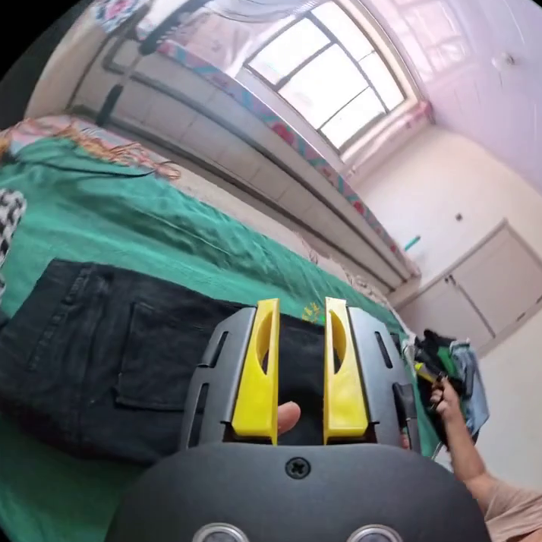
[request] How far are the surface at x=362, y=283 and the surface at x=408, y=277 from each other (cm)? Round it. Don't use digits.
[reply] Two hundred twenty-eight centimetres
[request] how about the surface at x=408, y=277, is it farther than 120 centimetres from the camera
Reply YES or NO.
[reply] YES
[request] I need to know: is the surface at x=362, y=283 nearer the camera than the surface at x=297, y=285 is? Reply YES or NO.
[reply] NO
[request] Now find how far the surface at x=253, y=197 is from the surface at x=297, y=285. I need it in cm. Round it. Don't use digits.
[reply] One hundred fifteen centimetres
